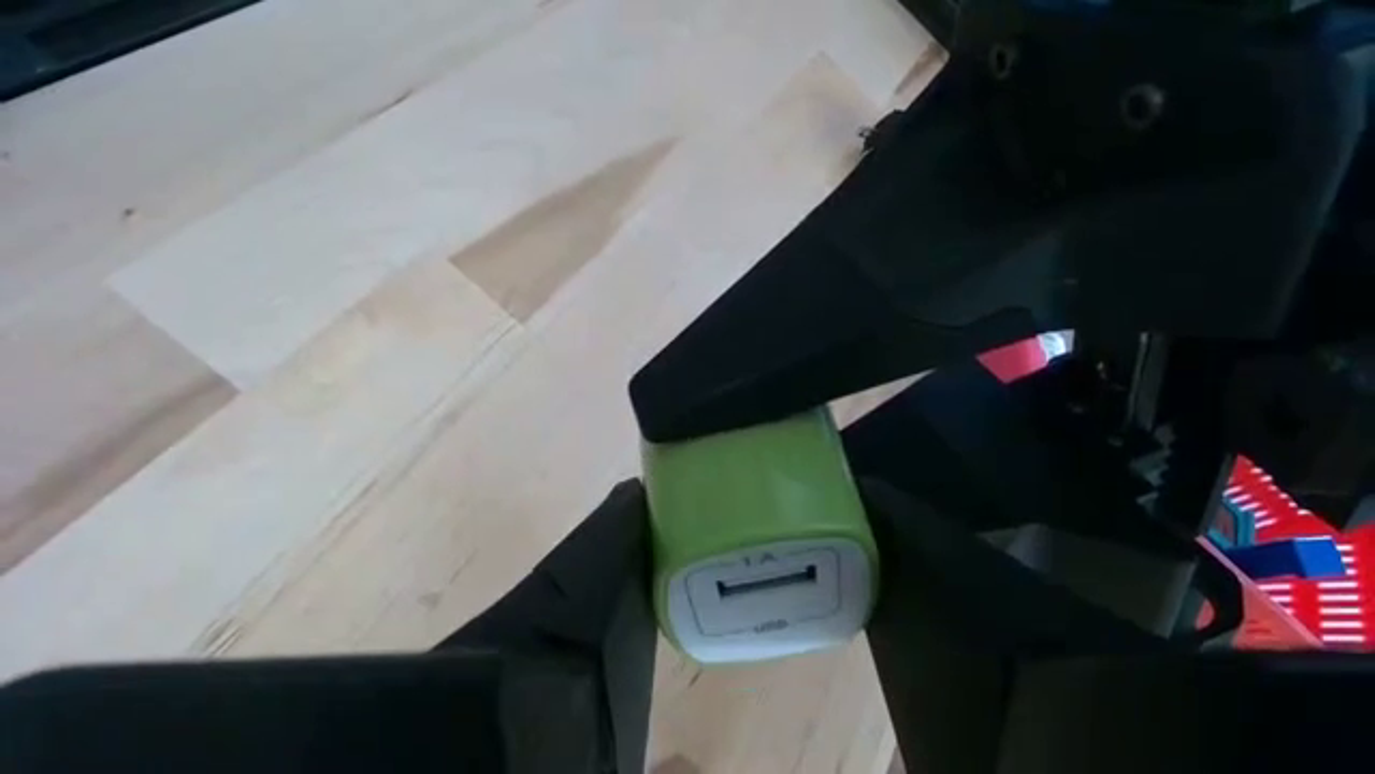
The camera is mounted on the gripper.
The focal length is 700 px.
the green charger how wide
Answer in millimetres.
~26 millimetres

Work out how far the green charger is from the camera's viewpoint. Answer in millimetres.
~80 millimetres

